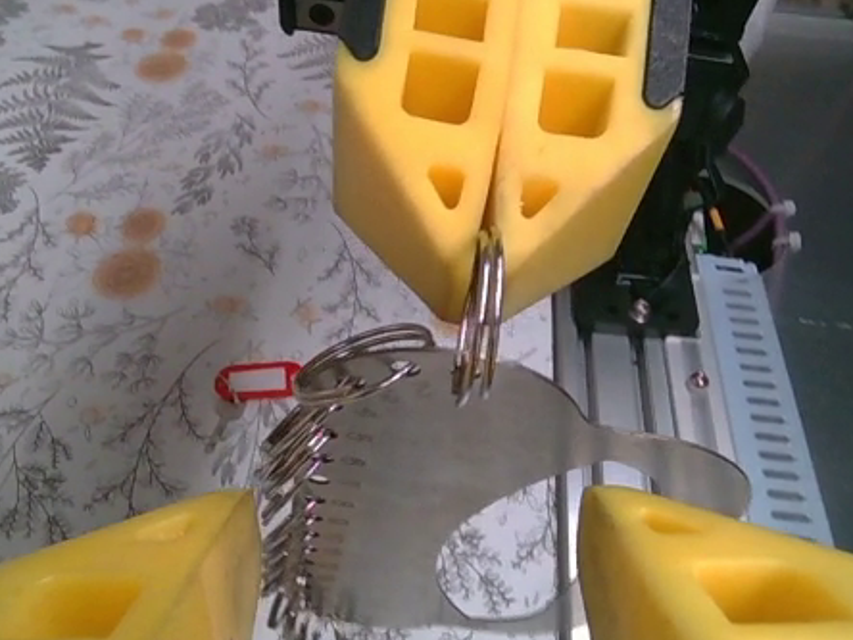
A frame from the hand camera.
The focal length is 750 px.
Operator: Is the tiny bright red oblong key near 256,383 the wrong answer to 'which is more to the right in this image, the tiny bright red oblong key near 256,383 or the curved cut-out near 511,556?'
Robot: yes
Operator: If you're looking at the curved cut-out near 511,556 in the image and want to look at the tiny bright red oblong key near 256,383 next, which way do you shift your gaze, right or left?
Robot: left
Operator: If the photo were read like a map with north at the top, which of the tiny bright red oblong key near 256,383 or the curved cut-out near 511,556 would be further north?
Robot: the tiny bright red oblong key
